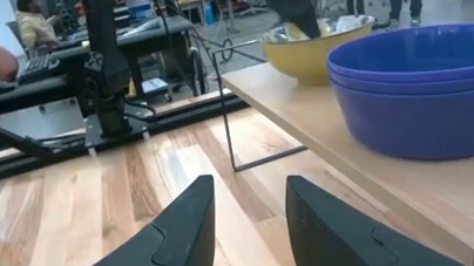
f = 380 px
Query: Advance the TCP 310 millimetres along its approach direction: would it remain short of the top blue bowl at pixel 455,50?
Result: no
Query: Please give the horizontal and the vertical move that line up the jaws with the top blue bowl at pixel 455,50.
Result: 164 millimetres right; 9 millimetres up
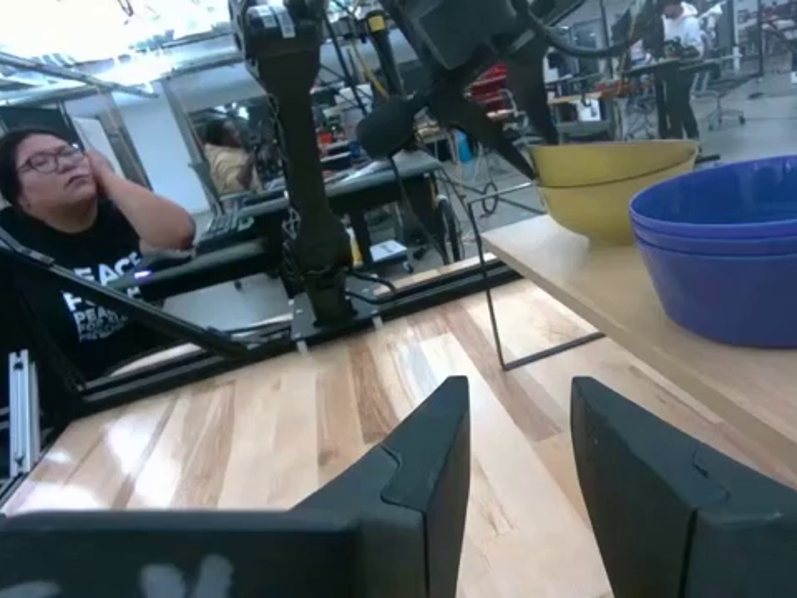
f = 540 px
Query: Advance the TCP 88 millimetres along its approach direction: would it remain short of the top blue bowl at pixel 786,196?
Result: yes
Query: Please give the horizontal and the vertical move that line up the jaws with the top blue bowl at pixel 786,196.
Result: 154 millimetres right; 10 millimetres up
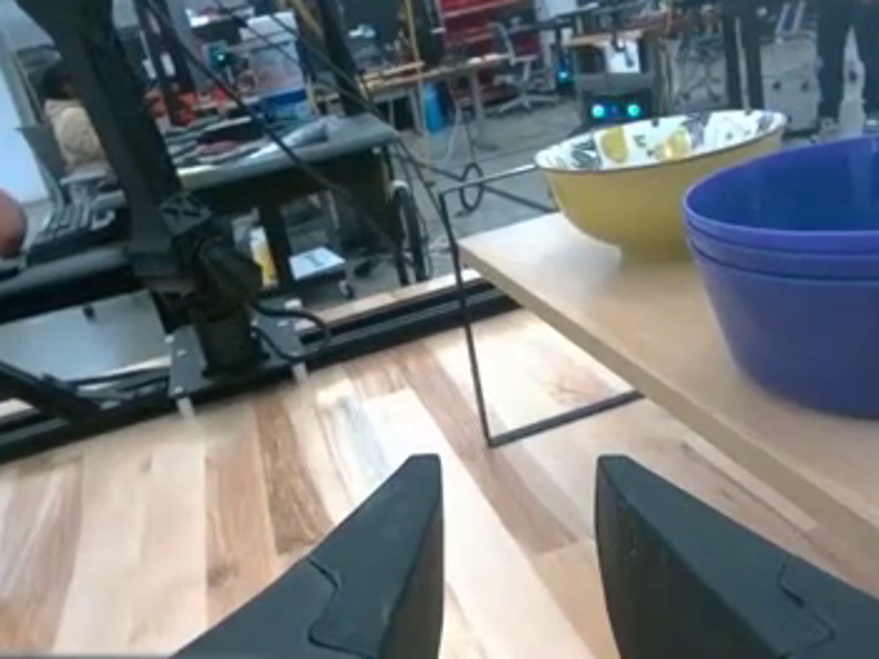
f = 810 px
Query: Advance the TCP 360 millimetres along its approach direction: would it remain short of the speckled bowl at pixel 624,171?
Result: no
Query: Please give the horizontal and the vertical move that line up the jaws with the speckled bowl at pixel 624,171.
Result: 68 millimetres right; 2 millimetres up
